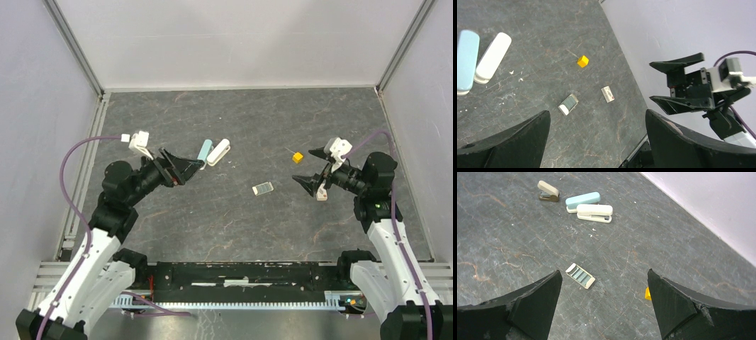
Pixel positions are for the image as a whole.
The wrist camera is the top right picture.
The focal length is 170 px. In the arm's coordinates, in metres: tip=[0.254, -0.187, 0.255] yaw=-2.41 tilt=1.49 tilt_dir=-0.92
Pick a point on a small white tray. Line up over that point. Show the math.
Small white tray: at (568, 104)
Spot straight below the gripper: (502, 155)
Error right in the image ≈ 0.120 m
Error up in the image ≈ 0.145 m
Image right, in the arm's axes = (cos(yaw), sin(yaw)) = (cos(-2.41), sin(-2.41)) = (-0.744, -0.668)
Image up, in the arm's axes = (-sin(yaw), cos(yaw)) = (0.668, -0.744)
Move = error right × image right + error up × image up = 0.120 × (-0.744, -0.668) + 0.145 × (0.668, -0.744) = (0.008, -0.188) m
Target = tip + move = (0.254, -0.187) + (0.008, -0.188) = (0.262, -0.375) m
Length of the move = √(0.008² + (-0.188)²) = 0.188 m
Lined up already (within 0.02 m)? 0.188 ≥ 0.02, so no
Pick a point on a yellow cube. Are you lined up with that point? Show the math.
Yellow cube: at (583, 61)
Spot straight below the gripper: (502, 155)
Error right in the image ≈ 0.149 m
Error up in the image ≈ 0.308 m
Image right, in the arm's axes = (cos(yaw), sin(yaw)) = (cos(-2.41), sin(-2.41)) = (-0.744, -0.668)
Image up, in the arm's axes = (-sin(yaw), cos(yaw)) = (0.668, -0.744)
Move = error right × image right + error up × image up = 0.149 × (-0.744, -0.668) + 0.308 × (0.668, -0.744) = (0.095, -0.329) m
Target = tip + move = (0.254, -0.187) + (0.095, -0.329) = (0.349, -0.516) m
Length of the move = √(0.095² + (-0.329)²) = 0.342 m
Lined up (within 0.02 m)? 0.342 ≥ 0.02, so no
